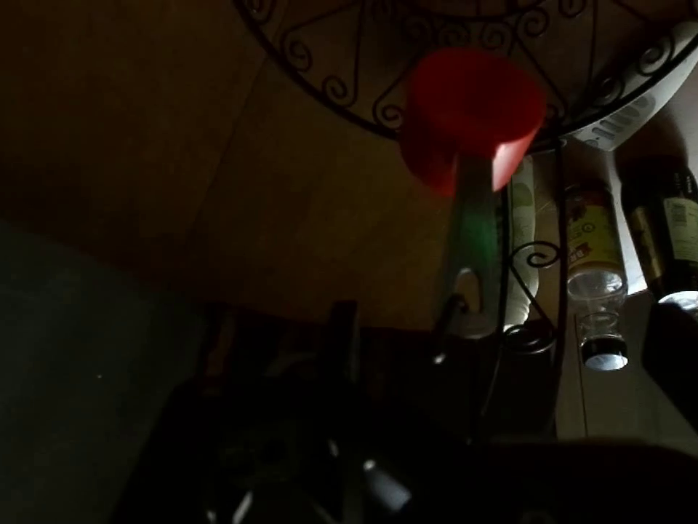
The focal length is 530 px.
Identify the one closer to the camera: the point at (239, 223) or the point at (203, 32).
Answer: The point at (203, 32)
Which of the point at (188, 329) and the point at (40, 228) is at the front, depth-wise?
Answer: The point at (40, 228)
Work out how far the point at (188, 329) is from the point at (203, 32). (in mm)
Answer: 935 mm
Find the depth of the point at (294, 294). (in mm)
Answer: 868 mm
From this vantage point, how far off is the point at (307, 256)? (in mm)
Answer: 771 mm
Say the depth of the point at (164, 260). (in mm)
Answer: 850 mm
